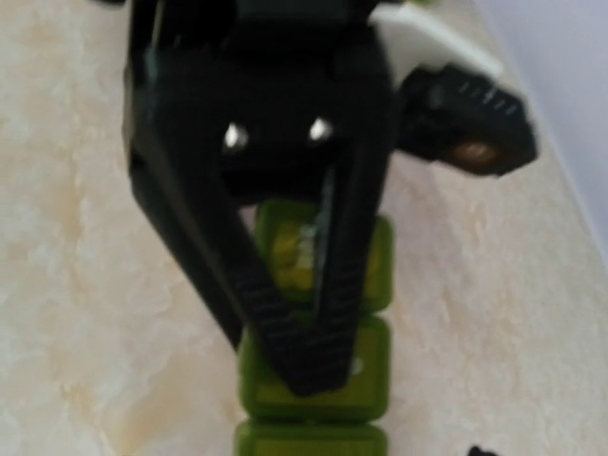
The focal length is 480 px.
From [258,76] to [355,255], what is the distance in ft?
0.16

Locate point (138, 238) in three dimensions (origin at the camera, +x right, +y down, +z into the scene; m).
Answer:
(-0.082, 0.005, 0.242)

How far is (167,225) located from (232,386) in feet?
0.40

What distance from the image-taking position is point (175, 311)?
23.5cm

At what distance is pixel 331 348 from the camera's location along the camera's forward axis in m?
0.12

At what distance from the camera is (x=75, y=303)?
0.696ft

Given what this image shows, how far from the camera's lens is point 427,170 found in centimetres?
38.7

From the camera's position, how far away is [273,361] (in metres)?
0.11

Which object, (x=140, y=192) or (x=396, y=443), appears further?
(x=396, y=443)

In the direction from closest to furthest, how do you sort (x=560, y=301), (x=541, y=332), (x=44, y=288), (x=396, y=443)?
(x=44, y=288) → (x=396, y=443) → (x=541, y=332) → (x=560, y=301)

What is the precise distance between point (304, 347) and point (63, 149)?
0.635ft

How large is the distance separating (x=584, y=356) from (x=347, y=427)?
37.2cm

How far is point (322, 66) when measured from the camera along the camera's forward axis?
114 mm

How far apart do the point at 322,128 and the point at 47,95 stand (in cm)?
20.7

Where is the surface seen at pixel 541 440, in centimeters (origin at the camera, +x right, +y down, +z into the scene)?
(18.1, 15.8, 32.2)

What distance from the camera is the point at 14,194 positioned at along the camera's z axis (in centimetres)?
21.8

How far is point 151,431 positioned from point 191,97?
164mm

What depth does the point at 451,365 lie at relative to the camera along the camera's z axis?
30.9cm

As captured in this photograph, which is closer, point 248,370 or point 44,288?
point 248,370

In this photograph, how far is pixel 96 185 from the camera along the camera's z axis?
0.795 feet

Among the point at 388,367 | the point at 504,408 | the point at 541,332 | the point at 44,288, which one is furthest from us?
the point at 541,332

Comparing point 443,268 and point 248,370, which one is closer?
point 248,370

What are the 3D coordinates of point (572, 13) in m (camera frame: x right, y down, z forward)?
(0.344, -0.270, 0.532)
